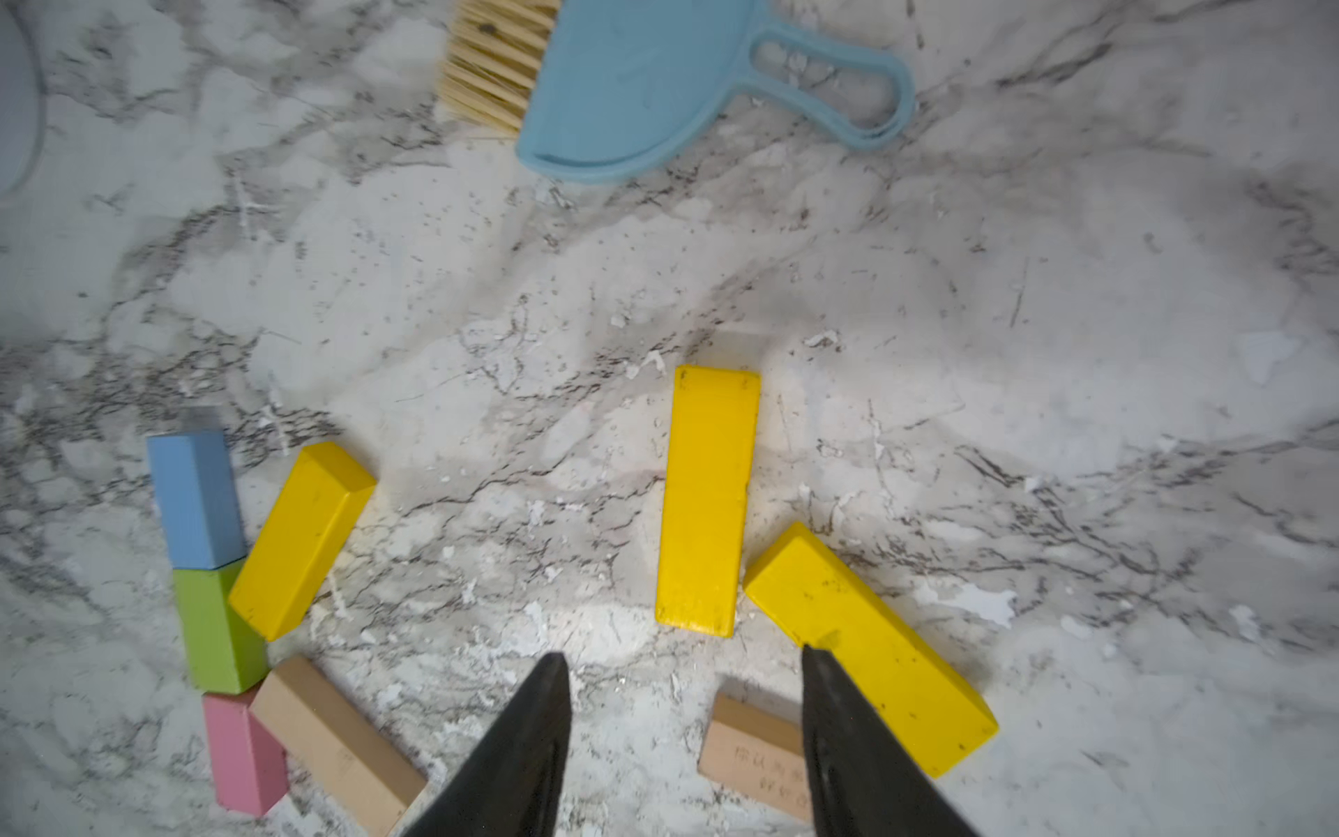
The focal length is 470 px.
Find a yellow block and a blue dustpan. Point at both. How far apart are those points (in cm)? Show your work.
Yellow block: pixel (802, 585), depth ~ 16.5 cm
Blue dustpan: pixel (648, 65), depth ~ 15.9 cm
Gap in the image plane ~ 17.5 cm
Depth gap = 16.5 - 15.9 = 0.6 cm
Total distance = sqrt(gap in the image plane**2 + depth gap**2) = sqrt(17.5**2 + 0.6**2) = 17.5 cm
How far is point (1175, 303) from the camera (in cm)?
14.2
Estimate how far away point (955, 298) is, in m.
0.155
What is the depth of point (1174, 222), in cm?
14.0
